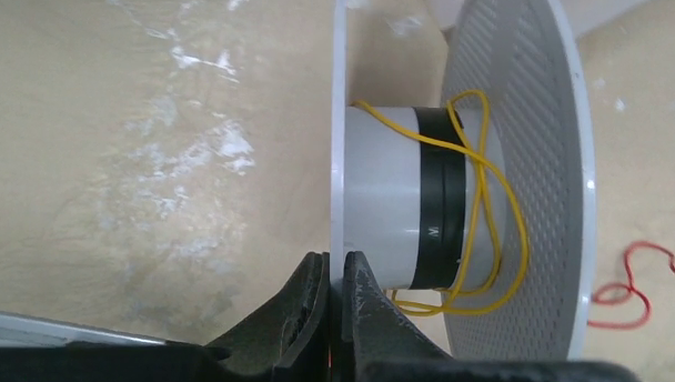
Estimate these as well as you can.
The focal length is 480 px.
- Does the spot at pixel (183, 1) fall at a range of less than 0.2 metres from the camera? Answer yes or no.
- no
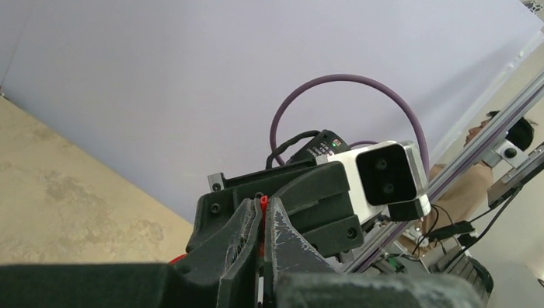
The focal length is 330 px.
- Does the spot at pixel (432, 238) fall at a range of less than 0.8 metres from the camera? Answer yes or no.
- no
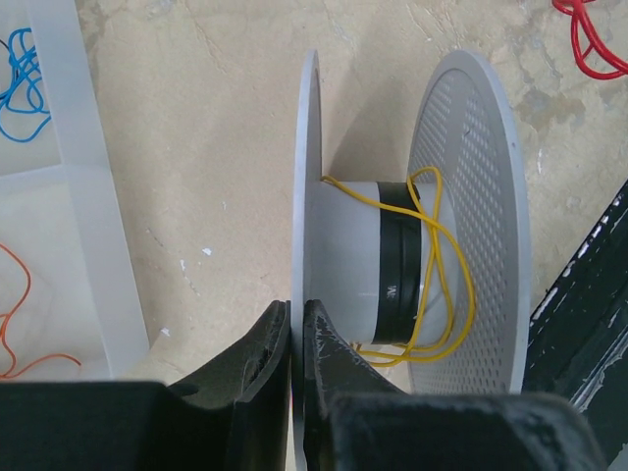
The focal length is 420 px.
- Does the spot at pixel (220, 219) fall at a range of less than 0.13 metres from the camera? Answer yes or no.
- no
